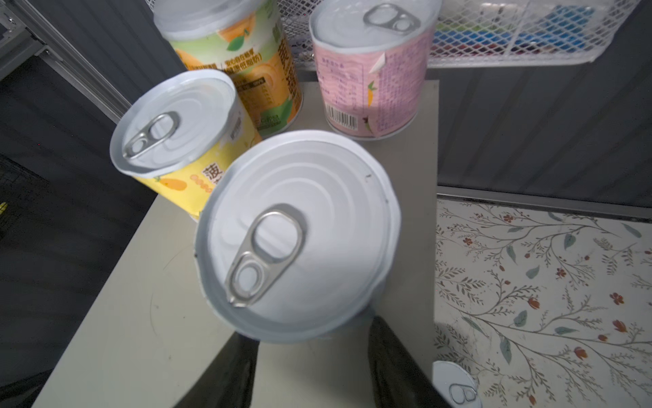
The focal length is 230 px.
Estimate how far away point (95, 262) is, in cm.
59.4
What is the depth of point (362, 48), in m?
0.12
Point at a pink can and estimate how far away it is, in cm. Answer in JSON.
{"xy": [372, 38], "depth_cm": 12.3}
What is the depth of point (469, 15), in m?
0.20
